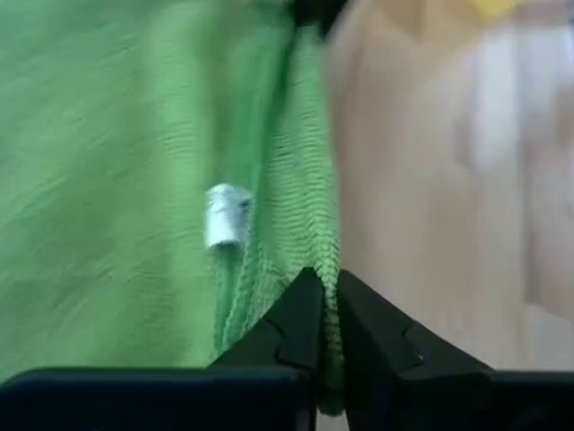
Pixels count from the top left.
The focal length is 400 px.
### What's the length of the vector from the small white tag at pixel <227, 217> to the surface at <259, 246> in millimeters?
12 mm

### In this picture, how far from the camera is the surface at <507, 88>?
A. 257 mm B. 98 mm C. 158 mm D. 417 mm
A

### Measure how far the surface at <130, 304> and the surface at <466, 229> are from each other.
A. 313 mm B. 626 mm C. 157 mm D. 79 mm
C

